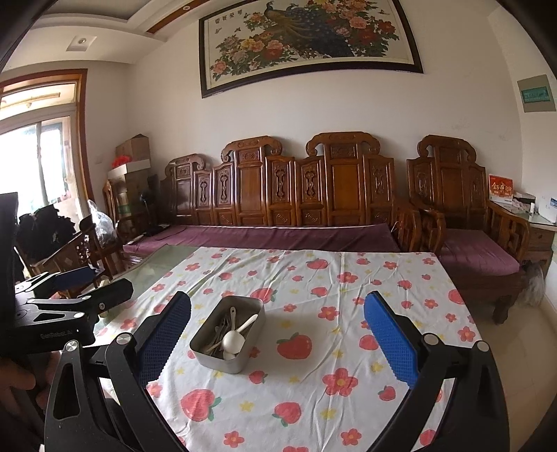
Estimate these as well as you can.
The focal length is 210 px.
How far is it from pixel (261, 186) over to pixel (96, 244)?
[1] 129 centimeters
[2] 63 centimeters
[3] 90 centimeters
[1] 129 centimeters
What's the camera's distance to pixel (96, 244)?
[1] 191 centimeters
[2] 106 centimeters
[2] 106 centimeters
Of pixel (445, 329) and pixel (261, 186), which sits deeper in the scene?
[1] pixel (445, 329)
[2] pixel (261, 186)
[2] pixel (261, 186)
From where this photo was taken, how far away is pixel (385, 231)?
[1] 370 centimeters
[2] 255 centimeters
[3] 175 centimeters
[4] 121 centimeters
[4] 121 centimeters
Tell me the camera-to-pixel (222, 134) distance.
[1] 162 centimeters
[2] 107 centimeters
[1] 162 centimeters
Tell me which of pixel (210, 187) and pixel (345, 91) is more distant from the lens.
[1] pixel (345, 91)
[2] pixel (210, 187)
[2] pixel (210, 187)
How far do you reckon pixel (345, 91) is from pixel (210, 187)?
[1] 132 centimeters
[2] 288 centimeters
[1] 132 centimeters
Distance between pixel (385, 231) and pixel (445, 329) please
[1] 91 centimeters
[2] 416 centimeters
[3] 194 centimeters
[1] 91 centimeters
